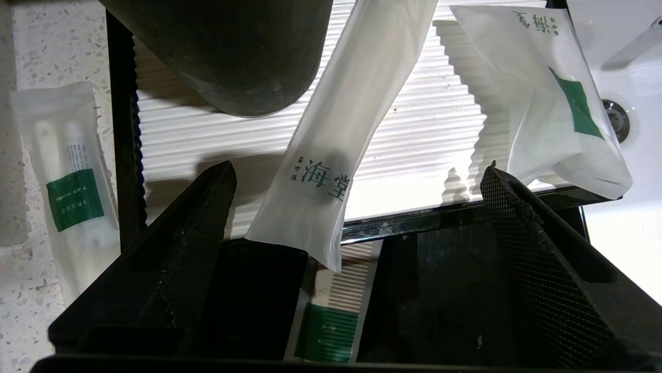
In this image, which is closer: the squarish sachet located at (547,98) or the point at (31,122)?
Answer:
The squarish sachet located at (547,98) is nearer.
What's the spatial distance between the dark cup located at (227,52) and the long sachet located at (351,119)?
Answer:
roughly 0.061m
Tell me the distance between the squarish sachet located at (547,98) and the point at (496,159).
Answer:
The distance is about 0.033m.
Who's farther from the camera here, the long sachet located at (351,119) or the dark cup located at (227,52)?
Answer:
That's the long sachet.
